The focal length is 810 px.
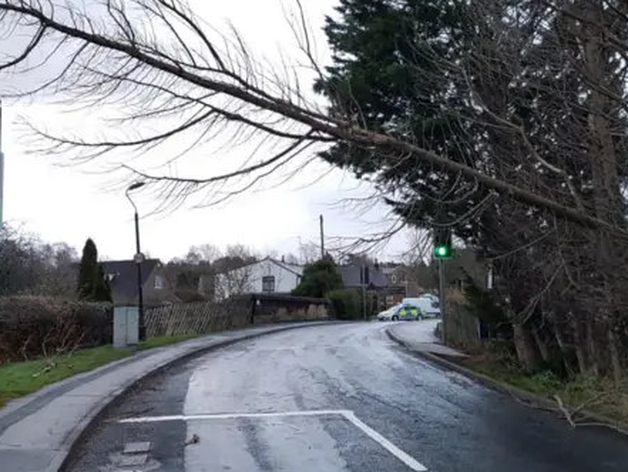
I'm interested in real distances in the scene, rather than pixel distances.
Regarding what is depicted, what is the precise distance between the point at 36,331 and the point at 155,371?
17.1 ft

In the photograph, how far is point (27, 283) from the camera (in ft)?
137

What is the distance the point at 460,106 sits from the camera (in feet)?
43.5

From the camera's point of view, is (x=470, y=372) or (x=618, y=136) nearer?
(x=618, y=136)

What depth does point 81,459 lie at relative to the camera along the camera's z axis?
897 centimetres

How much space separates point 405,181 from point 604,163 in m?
2.82

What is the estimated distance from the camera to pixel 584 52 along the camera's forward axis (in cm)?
1102

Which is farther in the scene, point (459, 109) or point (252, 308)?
point (252, 308)

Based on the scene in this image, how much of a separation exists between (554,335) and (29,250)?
39.8 metres

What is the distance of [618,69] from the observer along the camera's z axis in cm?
1108

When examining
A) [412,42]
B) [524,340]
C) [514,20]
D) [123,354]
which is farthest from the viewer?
[123,354]

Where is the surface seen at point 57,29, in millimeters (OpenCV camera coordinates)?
(-2314, -1863, 7288)

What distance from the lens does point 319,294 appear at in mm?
58365

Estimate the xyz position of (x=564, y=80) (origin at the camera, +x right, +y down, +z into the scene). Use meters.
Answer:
(3.52, -2.18, 11.34)

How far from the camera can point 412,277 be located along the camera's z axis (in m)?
14.3

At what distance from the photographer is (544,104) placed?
39.4 ft

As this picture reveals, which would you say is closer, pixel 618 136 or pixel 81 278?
pixel 618 136

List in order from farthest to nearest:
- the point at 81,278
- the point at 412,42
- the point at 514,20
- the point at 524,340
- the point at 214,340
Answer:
the point at 81,278, the point at 214,340, the point at 524,340, the point at 412,42, the point at 514,20

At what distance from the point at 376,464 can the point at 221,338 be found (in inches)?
807

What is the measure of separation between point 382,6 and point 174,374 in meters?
9.06

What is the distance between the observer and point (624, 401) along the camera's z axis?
11.9 m

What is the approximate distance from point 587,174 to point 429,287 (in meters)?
17.8

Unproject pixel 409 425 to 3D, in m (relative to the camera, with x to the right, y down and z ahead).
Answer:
(1.32, 2.62, 11.13)
